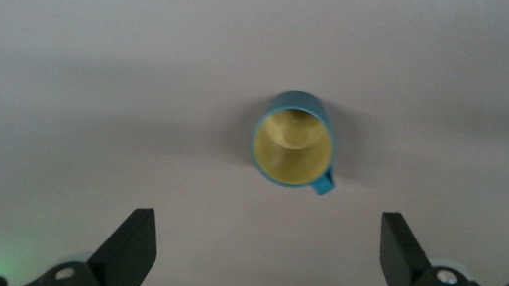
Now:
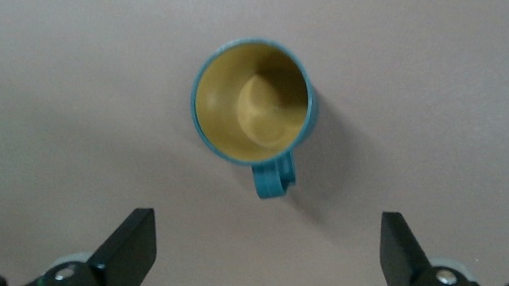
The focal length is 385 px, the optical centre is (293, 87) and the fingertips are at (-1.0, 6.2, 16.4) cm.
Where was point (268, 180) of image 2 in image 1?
[322, 185]
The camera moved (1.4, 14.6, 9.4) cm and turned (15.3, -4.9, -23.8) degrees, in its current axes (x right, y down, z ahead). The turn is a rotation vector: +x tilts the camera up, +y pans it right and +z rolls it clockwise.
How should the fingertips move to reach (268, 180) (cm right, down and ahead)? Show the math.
In image 1: (322, 185)
Lens distortion: small
With the camera's turn undone = (322, 185) rotated by (-15.3, 4.9, 23.8) degrees = (290, 315)
Disparity in y = 315 - 180 = 135 px
Pixels from centre = 315 - 87 = 228 px
Depth = (focal length · move down - pixels from centre · move ahead) / disparity = (385 · 14.6 - 228 · 9.4) / 135 = (5621 - 2143.2) / 135 = 3477.8 / 135 = 25.8 cm
Right of the camera = (x - centre x) · depth / focal length = (268 - 293) · 25.8 / 385 = -1.7 cm
Down from the camera = (y - centre y) · depth / focal length = (180 - 87) · 25.8 / 385 = 6.2 cm
Offset = (right, down, depth) - fingertips = (-1.7, 6.2, 25.8) - (-1.0, 6.2, 16.4) = (-0.7, 0.0, 9.4) cm
Between the fingers? no
